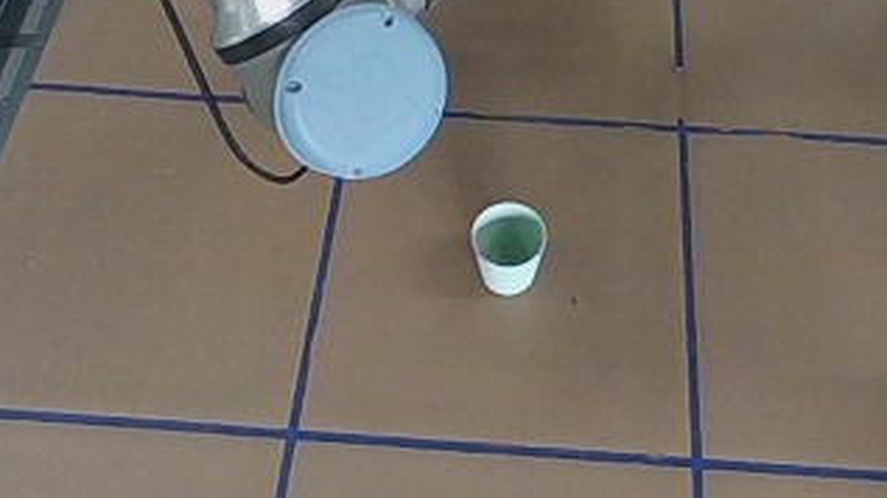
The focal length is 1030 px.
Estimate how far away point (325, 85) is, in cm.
65.1
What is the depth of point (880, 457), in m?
1.009
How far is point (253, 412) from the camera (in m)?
1.033
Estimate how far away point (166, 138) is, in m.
1.227
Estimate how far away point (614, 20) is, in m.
1.334
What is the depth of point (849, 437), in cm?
101.9
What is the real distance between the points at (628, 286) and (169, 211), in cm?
52.0
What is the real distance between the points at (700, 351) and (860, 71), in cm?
45.1
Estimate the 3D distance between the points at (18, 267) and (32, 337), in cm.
8.7
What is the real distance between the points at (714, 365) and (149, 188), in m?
0.659
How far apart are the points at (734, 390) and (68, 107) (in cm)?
83.9
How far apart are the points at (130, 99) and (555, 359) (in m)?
0.609
